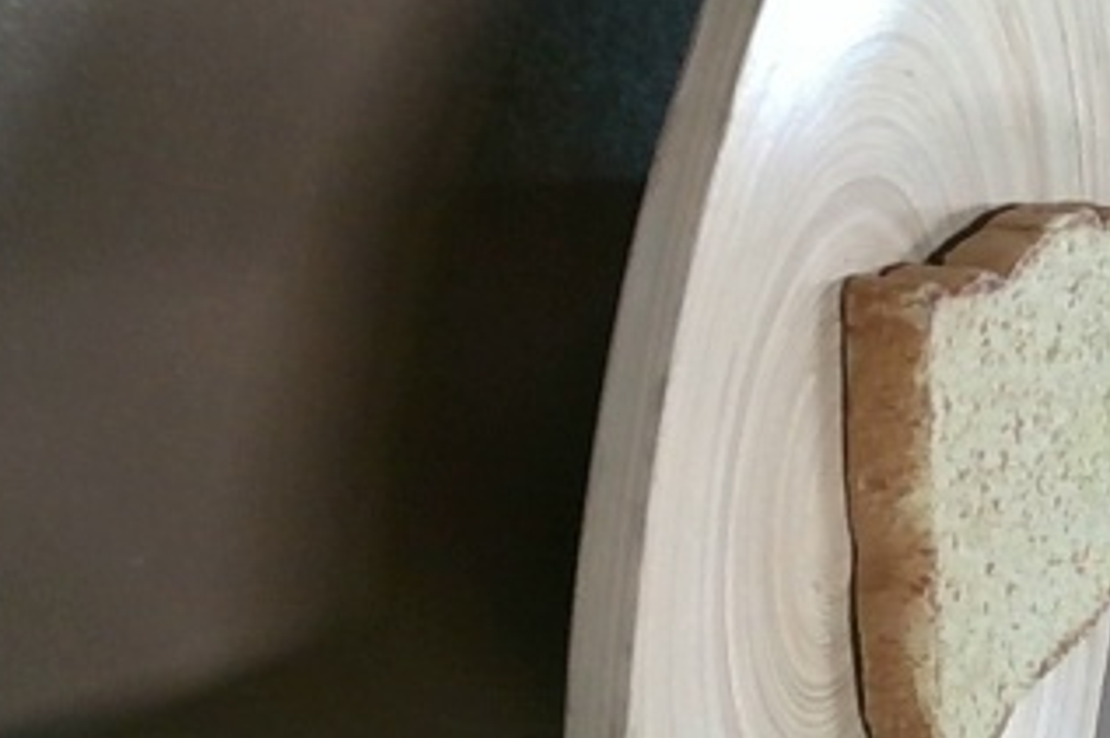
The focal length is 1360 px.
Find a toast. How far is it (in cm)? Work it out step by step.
Location: (1010, 491)
Opposite edges: (1000, 209), (1019, 701)
Size in the image = √((1019 - 1000)² + (701 - 209)²) = 492 px
True size ≈ 11.1 cm
Depth = focal length × true size / size in the image = 1360 × 11.1 / 492 = 30.7 cm
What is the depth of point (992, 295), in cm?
27.4
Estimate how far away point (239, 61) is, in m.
0.156
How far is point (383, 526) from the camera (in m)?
0.188
